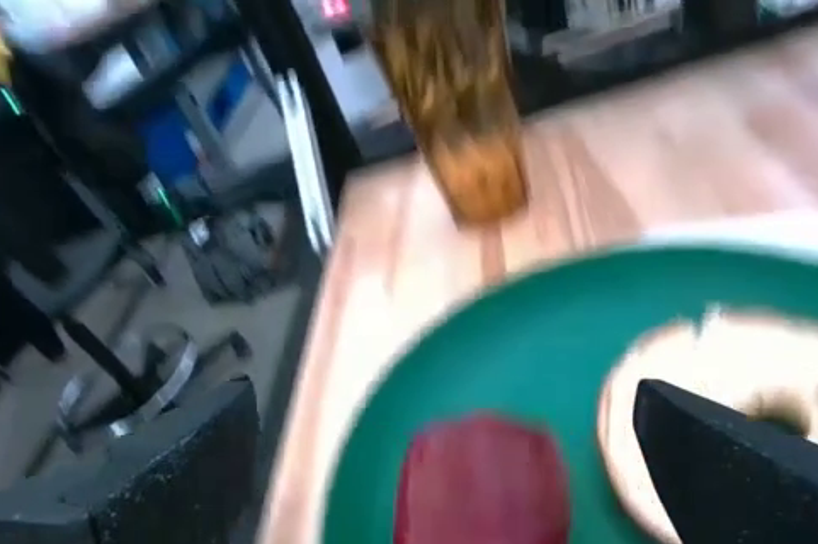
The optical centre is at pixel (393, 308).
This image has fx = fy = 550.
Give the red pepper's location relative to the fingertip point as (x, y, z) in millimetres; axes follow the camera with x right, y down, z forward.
(16, 50, 64)

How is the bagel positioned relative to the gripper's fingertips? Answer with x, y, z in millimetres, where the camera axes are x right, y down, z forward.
(140, 4, 103)

